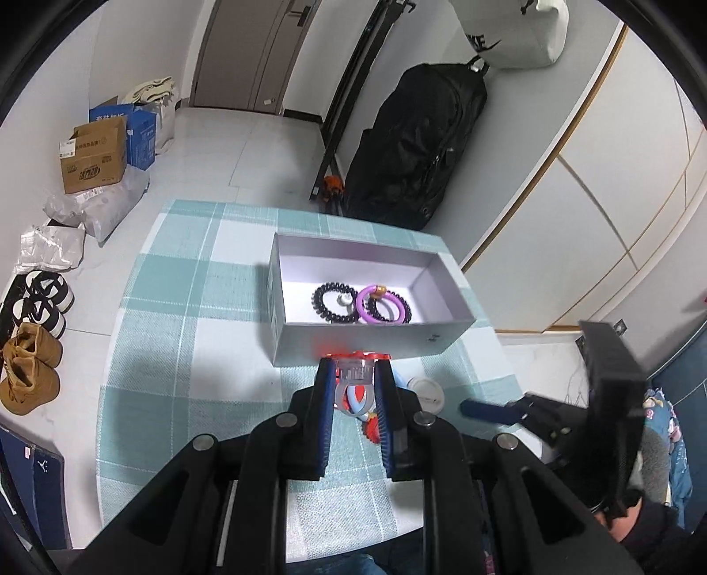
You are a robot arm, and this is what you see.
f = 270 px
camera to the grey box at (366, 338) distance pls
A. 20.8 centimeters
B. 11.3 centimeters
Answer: A
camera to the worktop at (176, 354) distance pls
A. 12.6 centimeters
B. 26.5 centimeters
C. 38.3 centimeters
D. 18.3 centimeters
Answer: D
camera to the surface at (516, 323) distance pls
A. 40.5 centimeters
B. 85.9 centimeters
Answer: B
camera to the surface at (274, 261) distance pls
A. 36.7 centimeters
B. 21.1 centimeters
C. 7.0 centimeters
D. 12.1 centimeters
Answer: B
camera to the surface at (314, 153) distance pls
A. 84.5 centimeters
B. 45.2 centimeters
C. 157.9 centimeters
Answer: C
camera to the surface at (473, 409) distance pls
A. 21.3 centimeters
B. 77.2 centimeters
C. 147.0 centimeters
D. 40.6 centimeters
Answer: A
